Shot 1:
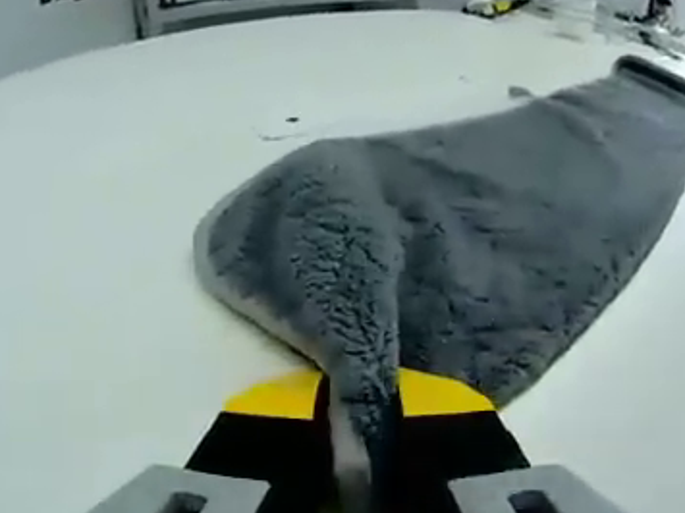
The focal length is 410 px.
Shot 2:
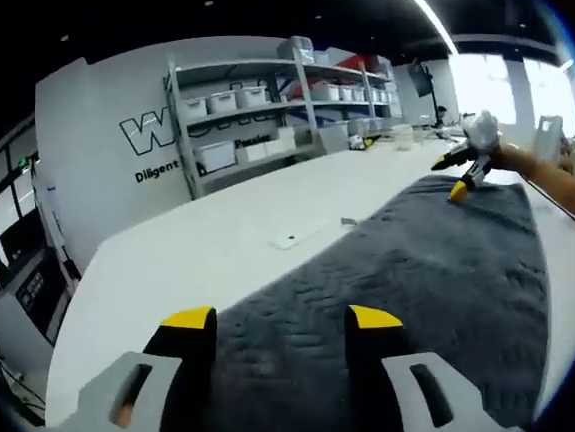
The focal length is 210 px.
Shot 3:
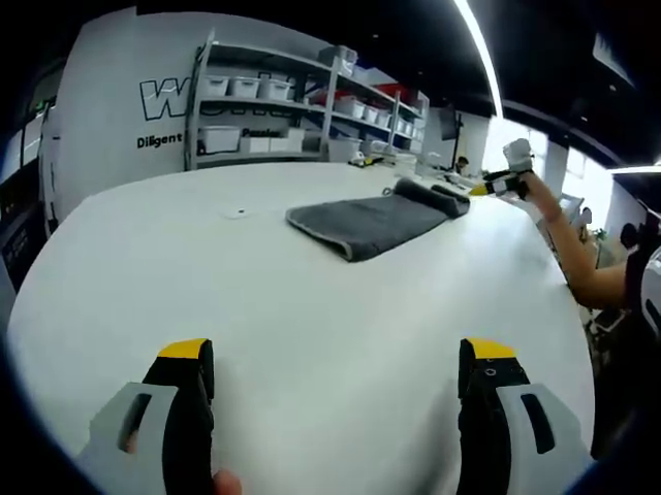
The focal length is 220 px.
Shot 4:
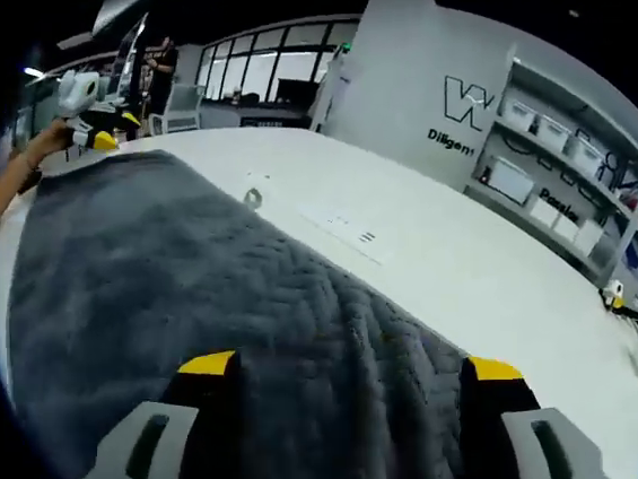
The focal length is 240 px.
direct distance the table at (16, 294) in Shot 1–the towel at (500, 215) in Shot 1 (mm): 240
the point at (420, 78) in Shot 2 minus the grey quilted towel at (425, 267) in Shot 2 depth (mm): 1302
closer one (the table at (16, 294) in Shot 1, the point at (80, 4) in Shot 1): table at (16, 294) in Shot 1
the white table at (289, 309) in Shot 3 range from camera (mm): 174
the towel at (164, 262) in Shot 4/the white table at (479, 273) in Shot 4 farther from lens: white table
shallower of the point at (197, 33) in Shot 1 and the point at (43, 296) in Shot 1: point at (43, 296) in Shot 1
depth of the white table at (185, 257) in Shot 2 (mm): 369
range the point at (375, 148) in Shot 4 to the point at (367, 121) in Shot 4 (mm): 325
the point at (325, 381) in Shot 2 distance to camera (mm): 123
